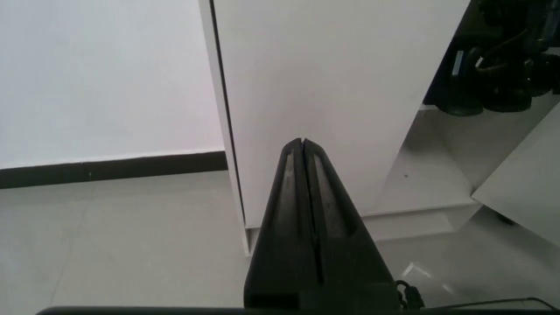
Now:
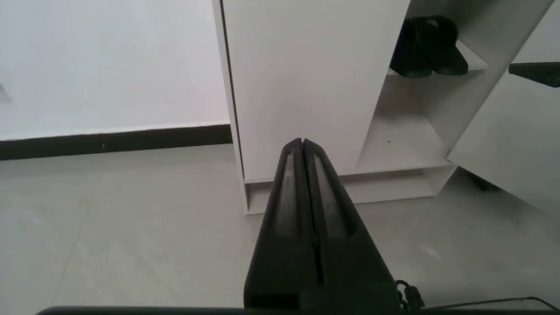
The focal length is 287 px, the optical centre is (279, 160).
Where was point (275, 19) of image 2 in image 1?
[280, 60]
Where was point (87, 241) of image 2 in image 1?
[67, 287]
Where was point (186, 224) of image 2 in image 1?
[179, 267]
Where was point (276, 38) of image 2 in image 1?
[282, 80]
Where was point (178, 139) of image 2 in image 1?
[172, 167]
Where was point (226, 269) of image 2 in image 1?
out of view
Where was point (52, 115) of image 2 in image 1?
[31, 143]
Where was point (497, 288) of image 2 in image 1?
out of view
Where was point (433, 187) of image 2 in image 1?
[454, 224]
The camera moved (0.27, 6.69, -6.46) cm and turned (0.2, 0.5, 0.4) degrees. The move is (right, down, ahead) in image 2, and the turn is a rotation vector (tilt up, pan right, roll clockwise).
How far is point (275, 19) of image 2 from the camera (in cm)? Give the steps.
Match in image 1: (280, 60)
Lens distortion: small
With the camera's turn undone = (280, 60) rotated by (-0.2, -0.5, -0.4) degrees = (277, 61)
Shift in y = 61 - 19 = 42 px
Pixels from centre = 61 - 160 = -99 px
Depth = (focal length * move down - pixels from centre * move ahead) / shift = (287 * 6.69 - (-99) * (-6.46)) / 42 = (1920.03 - 639.54) / 42 = 1280.49 / 42 = 30.5 cm
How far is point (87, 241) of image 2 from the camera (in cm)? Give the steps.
Match in image 1: (67, 287)
Lens distortion: small
With the camera's turn undone = (67, 287) rotated by (-0.2, -0.5, -0.4) degrees = (64, 291)
Shift in y = 291 - 241 = 50 px
Pixels from centre = 291 - 160 = 131 px
Depth = (focal length * move down - pixels from centre * move ahead) / shift = (287 * 6.69 - 131 * (-6.46)) / 50 = (1920.03 - (-846.26)) / 50 = 2766.29 / 50 = 55.3 cm
